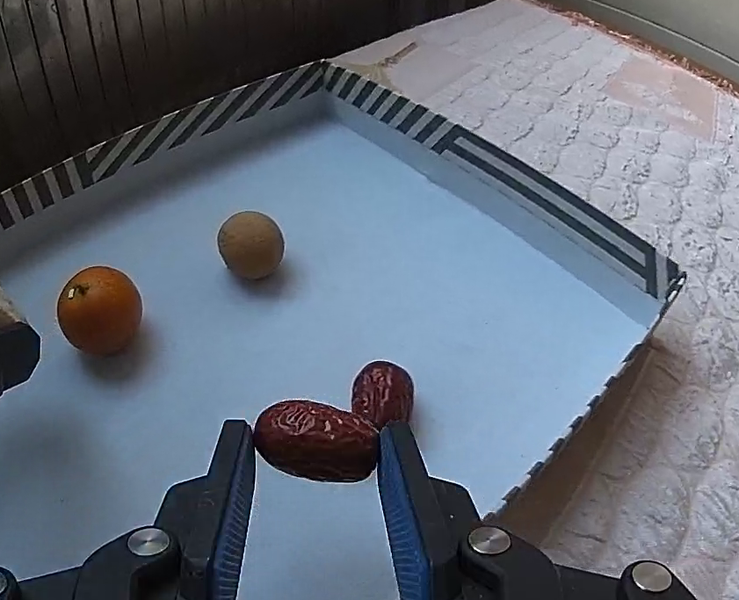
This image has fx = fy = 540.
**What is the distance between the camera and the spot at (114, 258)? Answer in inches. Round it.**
9

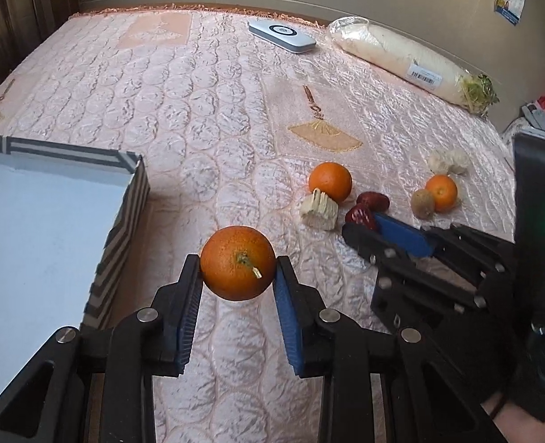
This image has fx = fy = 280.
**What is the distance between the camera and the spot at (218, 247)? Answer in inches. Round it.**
4

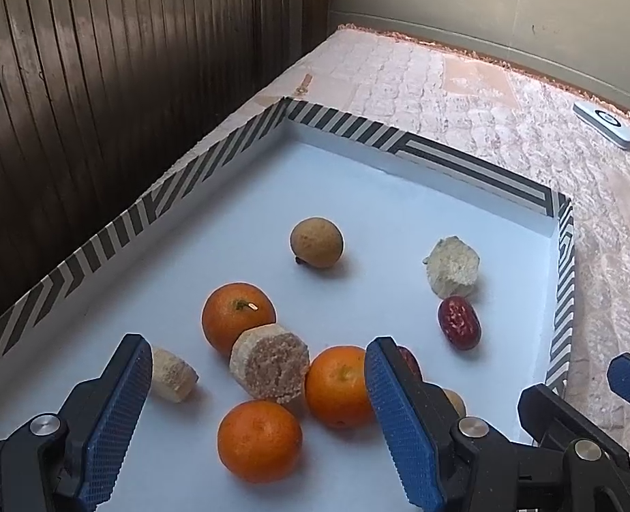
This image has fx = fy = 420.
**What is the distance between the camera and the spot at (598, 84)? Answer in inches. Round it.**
26

